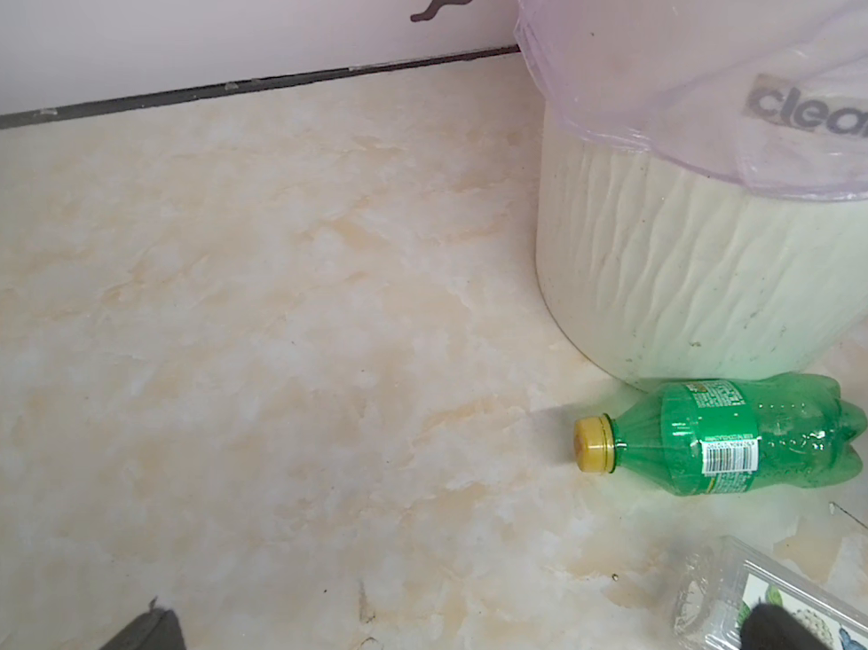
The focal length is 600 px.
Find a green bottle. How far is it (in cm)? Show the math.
Location: (714, 436)
Opposite edges: (574, 445), (866, 426)
Span in the image = √((866 - 574)² + (445 - 426)²) = 293 px
True span ≈ 16.7 cm
Depth = focal length × true span / span in the image = 600 × 16.7 / 293 = 34.2 cm
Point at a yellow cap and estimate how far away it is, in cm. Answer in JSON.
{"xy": [595, 440], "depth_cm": 34.1}
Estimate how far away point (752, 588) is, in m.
0.28
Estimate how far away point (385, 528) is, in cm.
35.8
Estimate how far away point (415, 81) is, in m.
0.59
